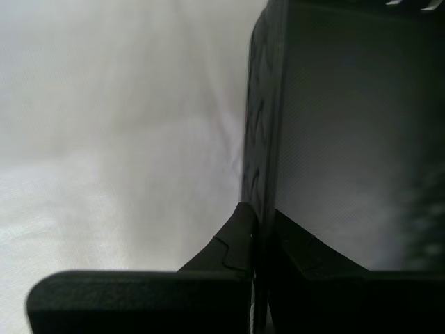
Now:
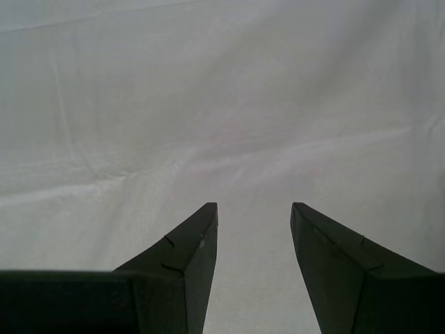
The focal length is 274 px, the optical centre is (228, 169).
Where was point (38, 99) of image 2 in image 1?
out of view
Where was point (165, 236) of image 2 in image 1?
on the gripper
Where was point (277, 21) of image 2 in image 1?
out of view
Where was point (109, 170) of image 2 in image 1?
out of view
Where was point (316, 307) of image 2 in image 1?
on the gripper
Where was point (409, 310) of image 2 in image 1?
on the gripper
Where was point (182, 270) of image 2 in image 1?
on the gripper
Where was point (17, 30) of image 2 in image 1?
out of view
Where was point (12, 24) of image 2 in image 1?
out of view
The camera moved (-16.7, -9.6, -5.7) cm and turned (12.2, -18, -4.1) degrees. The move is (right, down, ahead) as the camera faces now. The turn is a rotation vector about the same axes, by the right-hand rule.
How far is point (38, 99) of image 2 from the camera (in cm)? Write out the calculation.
Match in image 1: out of view, so can't triangulate
Depth by eye ≈ 26.3 cm
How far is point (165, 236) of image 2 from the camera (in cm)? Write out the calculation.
Match in image 1: it moves with the camera, so can't triangulate
Depth by eye ≈ 7.4 cm
